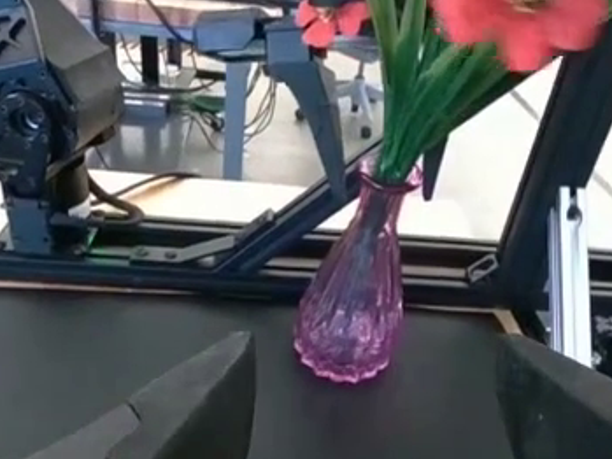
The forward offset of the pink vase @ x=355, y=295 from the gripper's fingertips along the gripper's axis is 0.21 m.
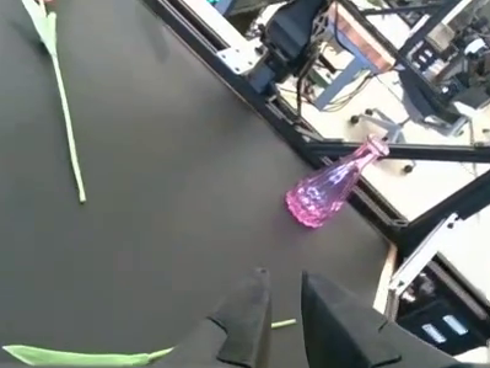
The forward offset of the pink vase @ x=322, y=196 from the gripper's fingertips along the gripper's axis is 0.41 m.
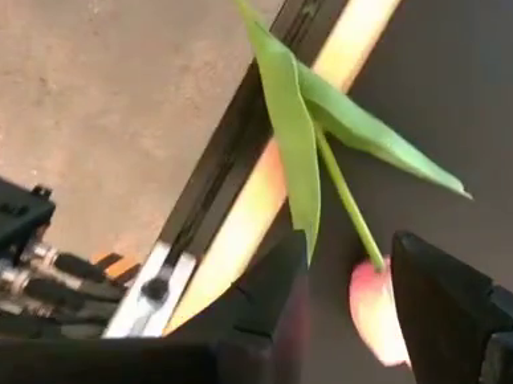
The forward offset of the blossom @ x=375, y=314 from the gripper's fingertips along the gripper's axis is 0.05 m.
